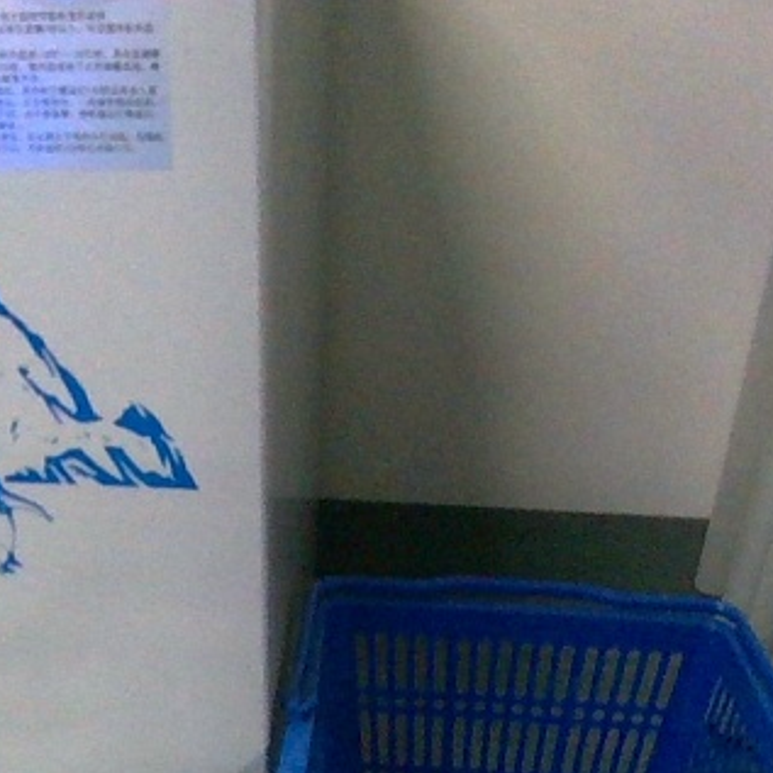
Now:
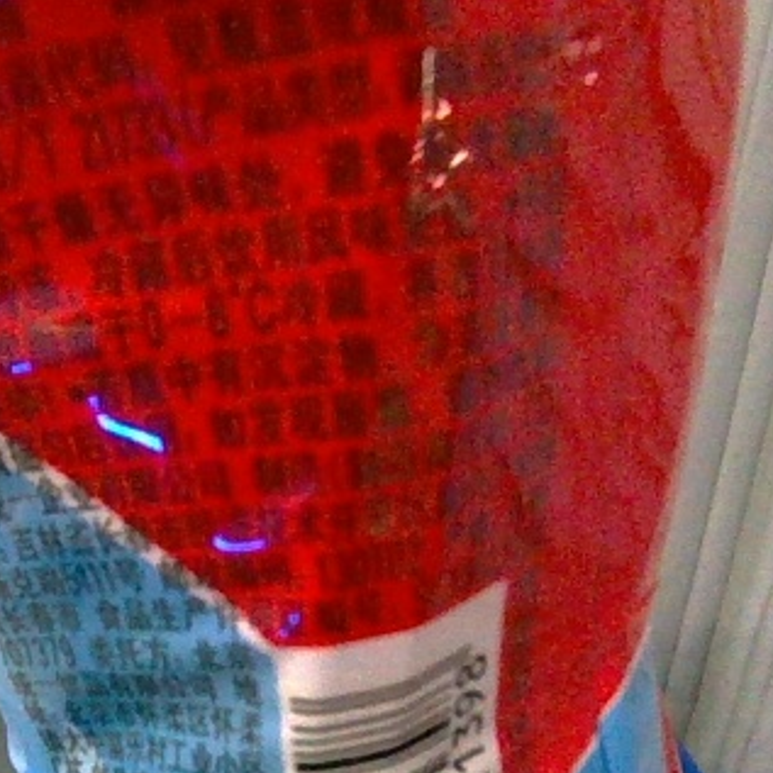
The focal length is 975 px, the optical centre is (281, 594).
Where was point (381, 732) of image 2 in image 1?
out of view
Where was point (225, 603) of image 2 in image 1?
out of view
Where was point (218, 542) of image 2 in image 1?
out of view
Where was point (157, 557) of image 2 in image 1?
out of view
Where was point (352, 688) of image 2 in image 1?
out of view
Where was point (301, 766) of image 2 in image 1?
out of view
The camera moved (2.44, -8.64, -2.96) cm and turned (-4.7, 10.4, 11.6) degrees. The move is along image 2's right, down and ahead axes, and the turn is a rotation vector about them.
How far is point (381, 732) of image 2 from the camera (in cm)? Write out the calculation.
In image 1: out of view, so can't triangulate
Depth ~ 6.1 cm
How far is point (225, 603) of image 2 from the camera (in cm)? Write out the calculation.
In image 1: out of view, so can't triangulate
Depth ~ 6.1 cm
